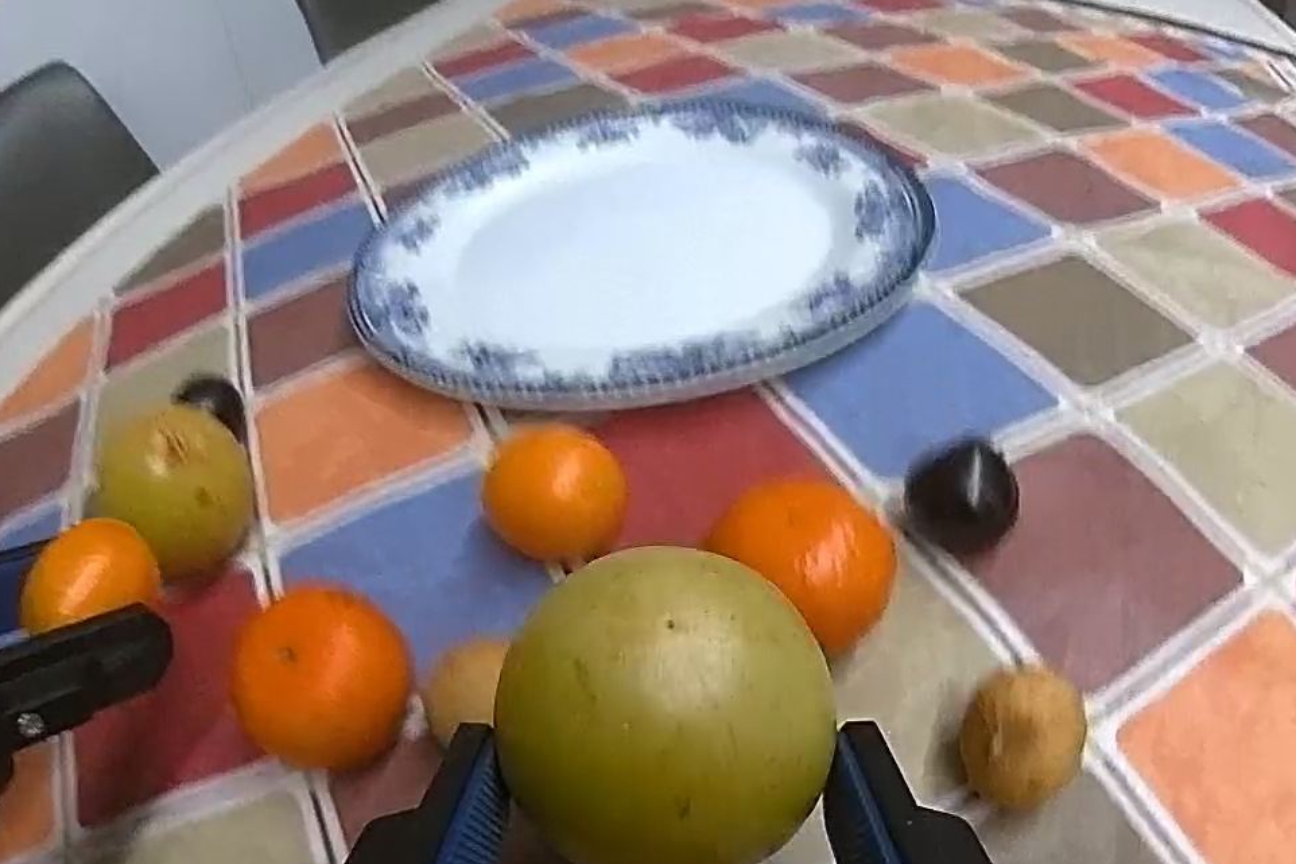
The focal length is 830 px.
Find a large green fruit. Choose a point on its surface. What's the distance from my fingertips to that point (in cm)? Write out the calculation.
Where the fingertips would meet: at (673, 748), depth ≈ 12.9 cm
Large green fruit: at (664, 694), depth ≈ 10.1 cm
Ahead = object depth − fingertip depth = 10.1 − 12.9 = -2.8 cm
Right of the fingertips ≈ -0.1 cm
Down from the fingertips ≈ -1.5 cm
Straight-line distance = √(ahead² + right² + down²) = √((-2.8)² + (-0.1)² + (-1.5)²) = 3.2 cm
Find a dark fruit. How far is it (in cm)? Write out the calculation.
Position in the image: (963, 499)
Edges: (936, 454), (985, 547)
Size in pixels = √((985 − 936)² + (547 − 454)²) = 105 px
Real size ≈ 2.4 cm
Distance from the camera = focal length × real size / size in pixels = 830 × 2.4 / 105 = 19.0 cm
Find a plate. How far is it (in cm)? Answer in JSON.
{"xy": [650, 256], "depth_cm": 29.3}
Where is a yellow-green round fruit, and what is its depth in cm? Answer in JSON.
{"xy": [170, 469], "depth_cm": 18.9}
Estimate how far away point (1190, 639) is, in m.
0.169
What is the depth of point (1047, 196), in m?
0.309
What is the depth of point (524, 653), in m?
0.109
